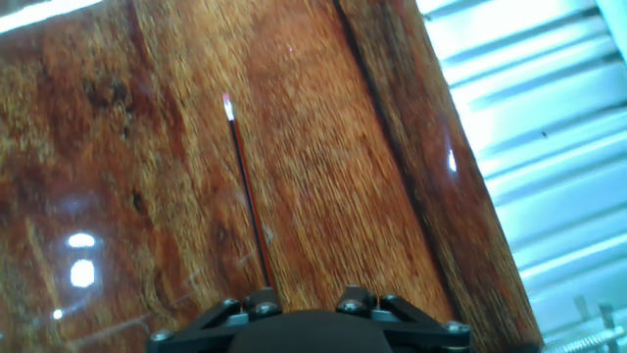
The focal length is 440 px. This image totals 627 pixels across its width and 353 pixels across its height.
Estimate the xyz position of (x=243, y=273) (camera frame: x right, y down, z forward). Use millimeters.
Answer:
(-60, 82, 363)

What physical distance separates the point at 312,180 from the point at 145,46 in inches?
6.85

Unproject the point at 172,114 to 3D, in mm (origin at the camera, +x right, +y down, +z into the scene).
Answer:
(-117, -48, 362)

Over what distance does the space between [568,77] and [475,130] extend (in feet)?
0.288

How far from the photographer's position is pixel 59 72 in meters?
0.361

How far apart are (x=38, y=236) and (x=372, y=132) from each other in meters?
0.285

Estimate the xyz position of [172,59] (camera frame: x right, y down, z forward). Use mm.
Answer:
(-117, -92, 362)

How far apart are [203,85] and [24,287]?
21.9 centimetres

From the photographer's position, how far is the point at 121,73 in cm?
36.1

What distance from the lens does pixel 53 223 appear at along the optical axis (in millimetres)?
361

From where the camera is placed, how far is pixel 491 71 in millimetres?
365

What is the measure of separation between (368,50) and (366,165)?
0.308 feet

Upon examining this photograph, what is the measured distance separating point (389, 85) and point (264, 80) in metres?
0.103

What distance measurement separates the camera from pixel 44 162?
1.185ft

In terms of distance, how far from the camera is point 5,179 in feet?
1.184

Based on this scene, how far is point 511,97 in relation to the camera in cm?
36.6

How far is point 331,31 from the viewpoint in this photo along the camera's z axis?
36.3cm

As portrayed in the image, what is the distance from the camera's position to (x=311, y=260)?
0.364 metres
